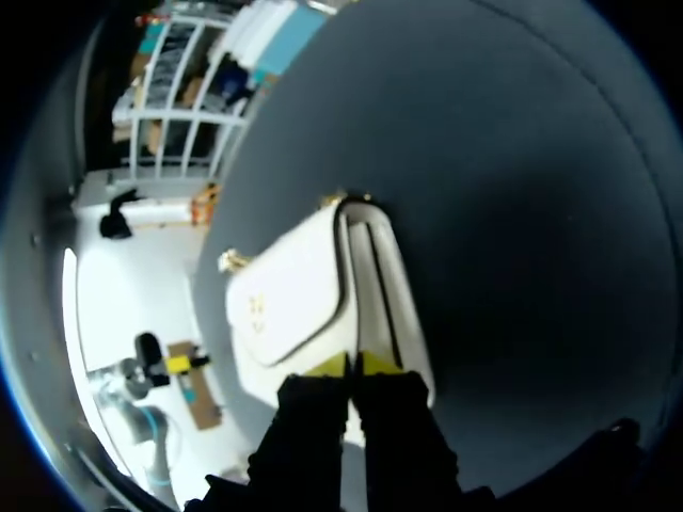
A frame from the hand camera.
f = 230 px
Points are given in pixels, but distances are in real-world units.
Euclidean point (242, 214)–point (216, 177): 3.649 meters
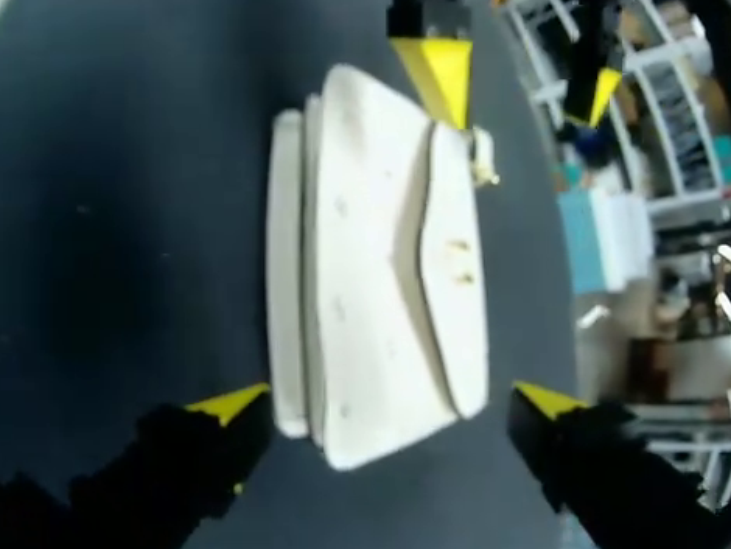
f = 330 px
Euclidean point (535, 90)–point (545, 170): 2.905 meters
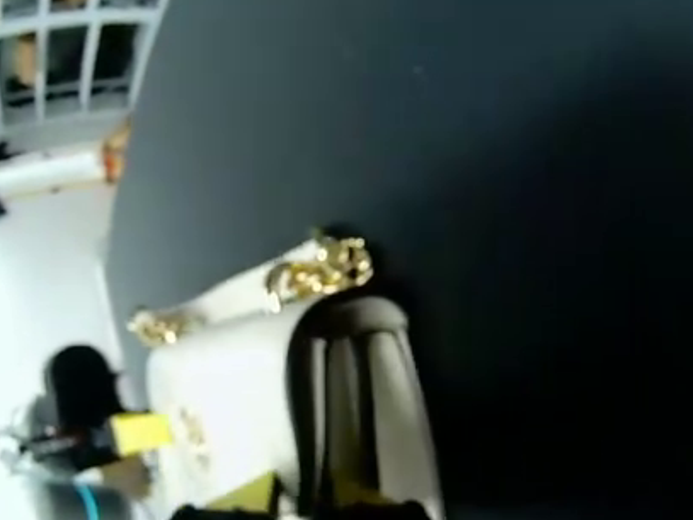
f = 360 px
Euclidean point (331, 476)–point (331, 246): 0.071 meters
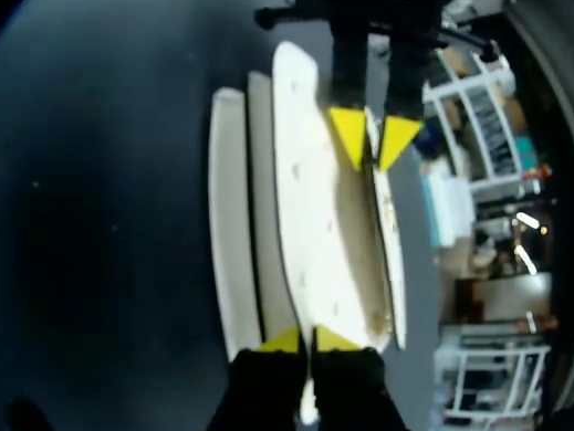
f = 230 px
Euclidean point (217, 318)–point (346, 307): 0.076 meters
